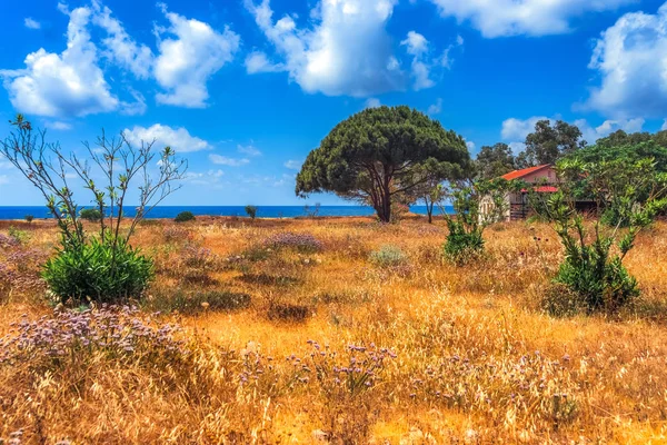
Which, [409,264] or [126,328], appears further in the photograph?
[409,264]

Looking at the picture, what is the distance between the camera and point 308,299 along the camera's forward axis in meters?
7.32

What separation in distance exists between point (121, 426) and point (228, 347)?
178 cm

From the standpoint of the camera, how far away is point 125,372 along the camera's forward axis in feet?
10.2

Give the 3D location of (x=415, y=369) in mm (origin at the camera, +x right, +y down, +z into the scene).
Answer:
(851, 1534, 4168)

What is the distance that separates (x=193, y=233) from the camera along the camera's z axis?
18.6 metres

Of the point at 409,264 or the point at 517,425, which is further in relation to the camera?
the point at 409,264

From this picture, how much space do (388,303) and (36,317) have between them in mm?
5107

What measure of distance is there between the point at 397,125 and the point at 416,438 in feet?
87.6

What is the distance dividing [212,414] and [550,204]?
6153 mm

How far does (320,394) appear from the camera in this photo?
11.5ft

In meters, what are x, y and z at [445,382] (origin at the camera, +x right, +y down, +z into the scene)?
(1.06, 1.51, 3.78)

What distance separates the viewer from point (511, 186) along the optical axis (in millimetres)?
9555

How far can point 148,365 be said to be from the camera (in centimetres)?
353

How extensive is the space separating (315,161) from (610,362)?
2792cm

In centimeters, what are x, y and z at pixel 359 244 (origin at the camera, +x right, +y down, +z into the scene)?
(94, 78, 1445)

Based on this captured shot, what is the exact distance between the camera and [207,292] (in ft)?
24.9

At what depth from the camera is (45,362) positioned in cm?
322

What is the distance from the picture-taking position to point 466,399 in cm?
342

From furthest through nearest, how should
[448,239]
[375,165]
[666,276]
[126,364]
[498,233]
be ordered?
[375,165] → [498,233] → [448,239] → [666,276] → [126,364]

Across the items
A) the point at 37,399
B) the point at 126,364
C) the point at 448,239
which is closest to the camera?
the point at 37,399

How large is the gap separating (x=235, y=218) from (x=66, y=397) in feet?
109

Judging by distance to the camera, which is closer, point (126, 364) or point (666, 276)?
point (126, 364)
